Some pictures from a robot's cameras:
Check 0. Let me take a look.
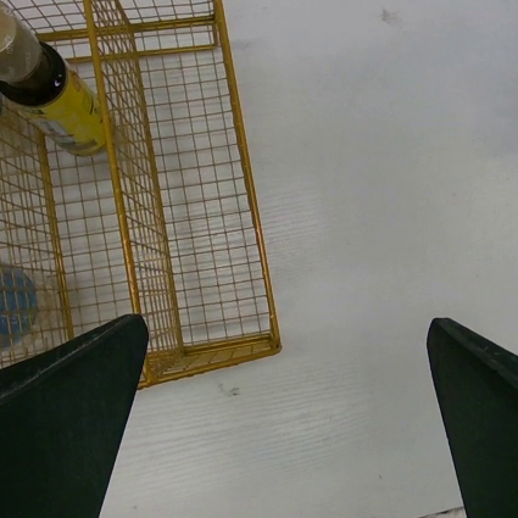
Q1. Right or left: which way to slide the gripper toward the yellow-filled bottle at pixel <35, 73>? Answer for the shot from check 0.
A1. The answer is left.

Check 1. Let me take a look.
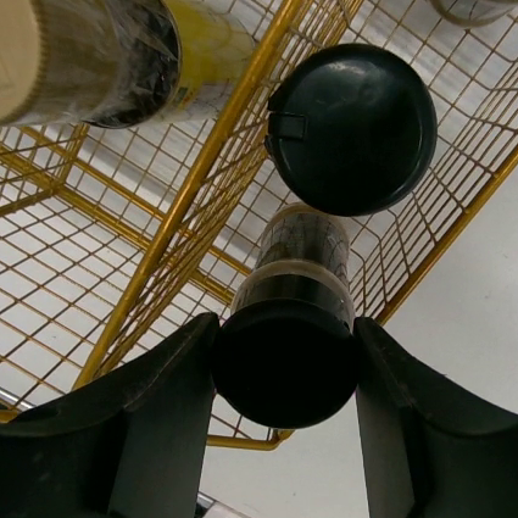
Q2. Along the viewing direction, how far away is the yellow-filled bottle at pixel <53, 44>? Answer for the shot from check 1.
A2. Roughly 6.9cm.

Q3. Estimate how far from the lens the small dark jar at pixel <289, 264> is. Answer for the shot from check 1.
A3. Roughly 15.2cm from the viewpoint.

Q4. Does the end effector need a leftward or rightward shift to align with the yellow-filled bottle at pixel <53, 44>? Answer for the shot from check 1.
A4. Confirmed: left.

